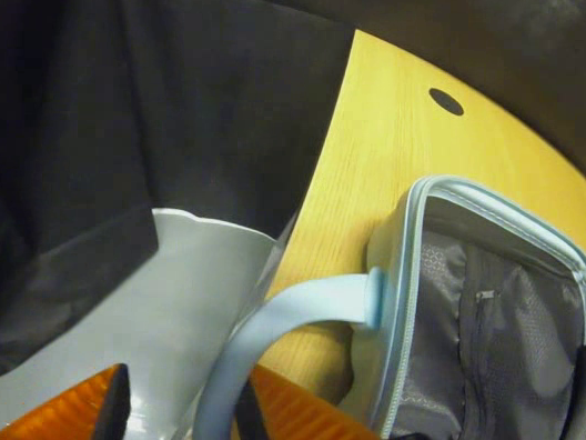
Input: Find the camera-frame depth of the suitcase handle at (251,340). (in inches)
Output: 5.1 inches
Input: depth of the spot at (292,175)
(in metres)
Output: 0.781 metres
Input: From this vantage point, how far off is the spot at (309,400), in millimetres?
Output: 107 millimetres
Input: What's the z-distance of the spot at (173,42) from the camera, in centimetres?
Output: 49.8 centimetres
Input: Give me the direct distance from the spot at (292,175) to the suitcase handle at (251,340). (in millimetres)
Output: 672 millimetres
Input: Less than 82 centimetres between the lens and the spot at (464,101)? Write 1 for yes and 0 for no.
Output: 1
